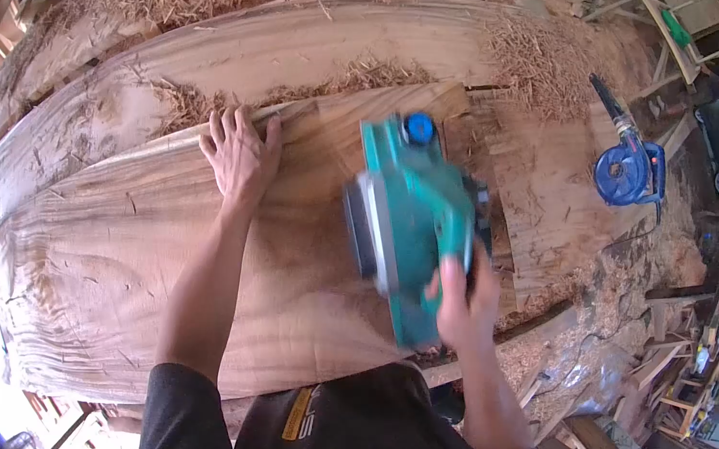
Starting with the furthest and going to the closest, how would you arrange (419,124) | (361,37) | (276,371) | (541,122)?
(541,122) → (361,37) → (276,371) → (419,124)

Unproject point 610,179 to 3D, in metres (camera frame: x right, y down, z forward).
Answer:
(0.572, -0.095, 0.491)

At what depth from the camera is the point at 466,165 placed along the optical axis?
443 mm

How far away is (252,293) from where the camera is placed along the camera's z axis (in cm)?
39.9

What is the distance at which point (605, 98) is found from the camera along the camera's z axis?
0.503 m

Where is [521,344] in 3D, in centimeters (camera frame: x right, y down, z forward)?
(88.5, 69.6, 138.2)

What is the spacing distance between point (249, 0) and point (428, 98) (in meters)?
0.473

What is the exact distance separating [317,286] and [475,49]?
564 mm

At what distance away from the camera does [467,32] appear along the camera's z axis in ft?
1.704

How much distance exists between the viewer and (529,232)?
513 millimetres

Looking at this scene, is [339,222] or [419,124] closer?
[419,124]

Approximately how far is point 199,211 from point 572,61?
95.8cm

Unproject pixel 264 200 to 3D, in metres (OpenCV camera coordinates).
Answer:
(-0.136, -0.033, 0.407)

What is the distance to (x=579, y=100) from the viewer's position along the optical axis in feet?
1.846

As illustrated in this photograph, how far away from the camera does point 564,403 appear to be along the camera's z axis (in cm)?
153.6

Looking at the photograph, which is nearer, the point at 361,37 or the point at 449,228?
the point at 449,228

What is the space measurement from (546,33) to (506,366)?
5.377 feet

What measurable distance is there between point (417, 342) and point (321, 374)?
15.5 centimetres

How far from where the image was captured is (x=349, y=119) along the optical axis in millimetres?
437

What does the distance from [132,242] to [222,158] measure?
0.210 m

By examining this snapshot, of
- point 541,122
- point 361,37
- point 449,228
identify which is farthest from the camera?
point 541,122

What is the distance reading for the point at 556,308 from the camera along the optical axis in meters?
1.482

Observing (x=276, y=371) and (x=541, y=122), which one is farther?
(x=541, y=122)
